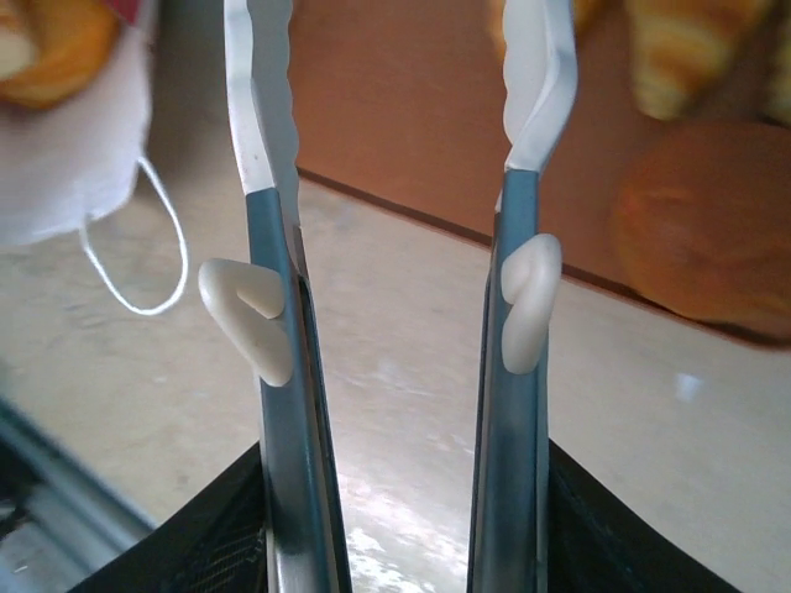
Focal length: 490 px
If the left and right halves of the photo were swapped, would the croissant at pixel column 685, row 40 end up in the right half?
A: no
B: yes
A
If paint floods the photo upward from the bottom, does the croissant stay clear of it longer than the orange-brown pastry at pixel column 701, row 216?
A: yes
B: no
A
